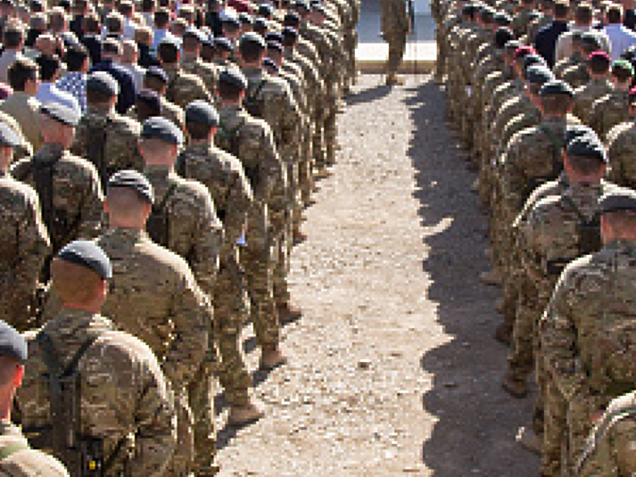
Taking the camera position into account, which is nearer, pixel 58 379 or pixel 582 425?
pixel 58 379

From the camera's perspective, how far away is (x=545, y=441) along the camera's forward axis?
20.3ft

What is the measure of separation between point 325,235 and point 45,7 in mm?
8427

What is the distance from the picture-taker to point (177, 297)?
17.4 feet

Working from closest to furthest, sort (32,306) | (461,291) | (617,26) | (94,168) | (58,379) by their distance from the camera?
1. (58,379)
2. (32,306)
3. (94,168)
4. (461,291)
5. (617,26)

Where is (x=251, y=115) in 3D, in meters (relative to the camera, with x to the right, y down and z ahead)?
(-0.56, -1.06, 9.65)

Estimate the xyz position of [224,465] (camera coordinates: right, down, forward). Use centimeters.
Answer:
(-57, 140, 692)

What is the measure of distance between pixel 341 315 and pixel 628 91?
9.94 ft

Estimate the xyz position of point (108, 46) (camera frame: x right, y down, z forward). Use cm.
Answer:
(-188, -173, 1012)

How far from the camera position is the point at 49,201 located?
6.98 meters

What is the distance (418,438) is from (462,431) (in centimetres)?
30

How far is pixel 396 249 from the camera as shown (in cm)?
1133

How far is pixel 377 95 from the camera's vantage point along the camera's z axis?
20110 millimetres

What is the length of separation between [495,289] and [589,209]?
396 cm

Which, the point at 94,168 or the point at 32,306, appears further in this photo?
the point at 94,168

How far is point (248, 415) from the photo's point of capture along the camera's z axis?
755 centimetres

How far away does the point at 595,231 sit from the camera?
241 inches

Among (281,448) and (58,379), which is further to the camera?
(281,448)

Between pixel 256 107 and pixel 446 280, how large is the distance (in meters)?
2.39

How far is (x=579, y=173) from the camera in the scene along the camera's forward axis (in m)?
6.12

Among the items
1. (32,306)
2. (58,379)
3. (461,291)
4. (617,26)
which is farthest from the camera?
(617,26)

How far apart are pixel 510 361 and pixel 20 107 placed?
4.12m

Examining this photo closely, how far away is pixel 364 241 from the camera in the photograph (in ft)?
38.1
